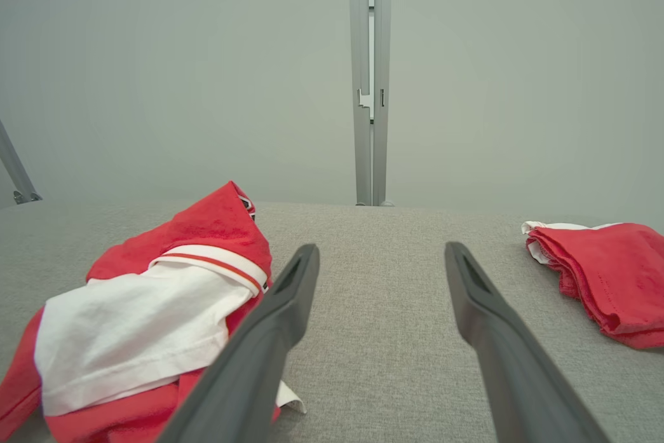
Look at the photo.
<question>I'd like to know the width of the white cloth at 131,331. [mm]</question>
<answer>about 77 mm</answer>
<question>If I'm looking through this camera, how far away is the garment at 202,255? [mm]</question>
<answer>about 225 mm</answer>
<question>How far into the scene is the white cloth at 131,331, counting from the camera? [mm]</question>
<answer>about 196 mm</answer>
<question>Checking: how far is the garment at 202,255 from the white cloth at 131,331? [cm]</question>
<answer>about 6.3 cm</answer>
